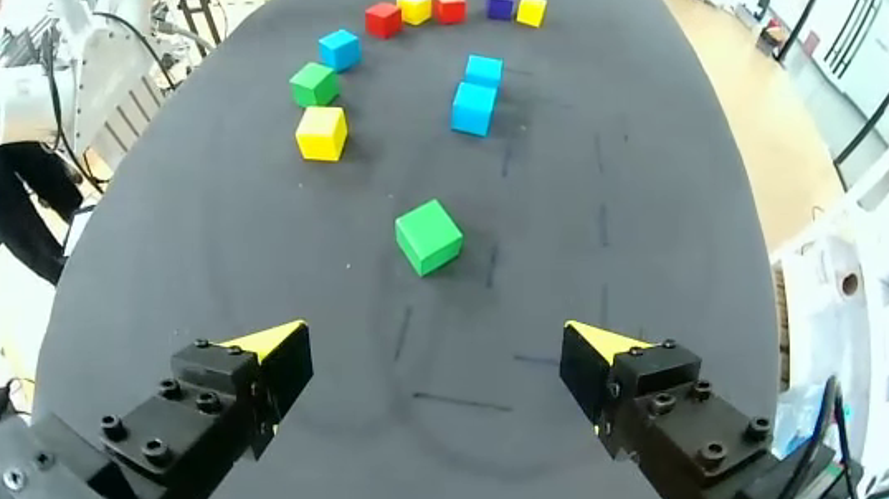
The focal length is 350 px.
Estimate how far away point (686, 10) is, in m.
2.448
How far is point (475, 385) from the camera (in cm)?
18.7
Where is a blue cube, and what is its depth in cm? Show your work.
Pixel: (476, 99)
Edge pixels: (466, 133), (478, 84)
Size in pixels = sqrt((478 - 466)**2 + (133 - 84)**2) = 50 px
Physical size ~ 4.1 cm
Depth = focal length * physical size / size in pixels = 350 * 4.1 / 50 = 28.7 cm
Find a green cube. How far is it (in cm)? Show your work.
Pixel: (428, 233)
Edge pixels: (405, 251), (452, 221)
Size in pixels = sqrt((452 - 405)**2 + (251 - 221)**2) = 56 px
Physical size ~ 3.3 cm
Depth = focal length * physical size / size in pixels = 350 * 3.3 / 56 = 20.6 cm
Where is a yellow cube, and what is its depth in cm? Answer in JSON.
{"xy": [323, 133], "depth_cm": 23.9}
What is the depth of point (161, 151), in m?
0.260
